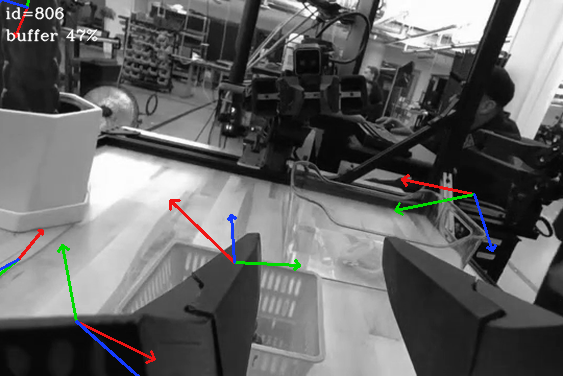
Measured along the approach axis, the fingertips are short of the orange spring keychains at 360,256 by 30.3 centimetres.
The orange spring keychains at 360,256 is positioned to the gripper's right.
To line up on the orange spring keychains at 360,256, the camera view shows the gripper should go down.
